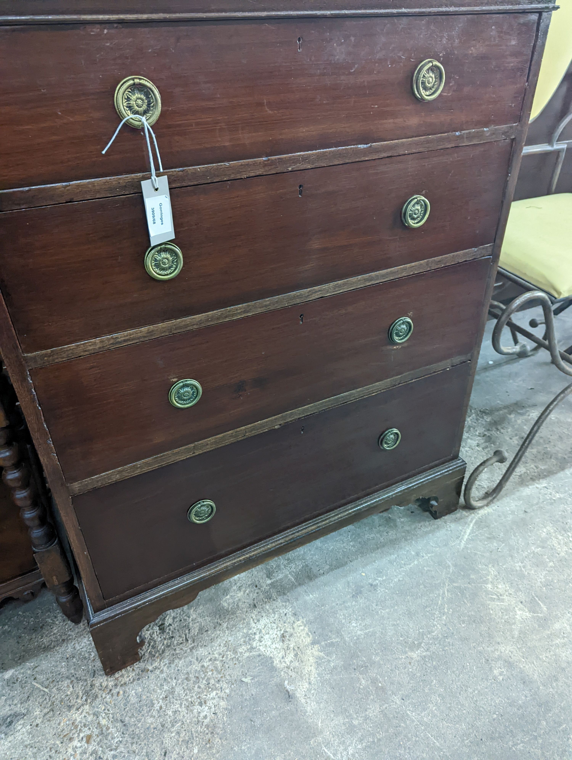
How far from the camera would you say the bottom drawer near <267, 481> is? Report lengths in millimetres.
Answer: Measured from the camera, the bottom drawer near <267, 481> is 1155 mm away.
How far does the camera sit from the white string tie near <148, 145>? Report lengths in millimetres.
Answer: The camera depth at the white string tie near <148, 145> is 793 mm.
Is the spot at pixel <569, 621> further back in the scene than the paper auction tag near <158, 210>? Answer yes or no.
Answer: yes
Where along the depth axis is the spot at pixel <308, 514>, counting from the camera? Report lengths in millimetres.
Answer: The spot at pixel <308, 514> is at a depth of 1259 mm.
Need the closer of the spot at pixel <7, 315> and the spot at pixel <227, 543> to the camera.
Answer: Of the two, the spot at pixel <7, 315> and the spot at pixel <227, 543>, the one nearest the camera is the spot at pixel <7, 315>.
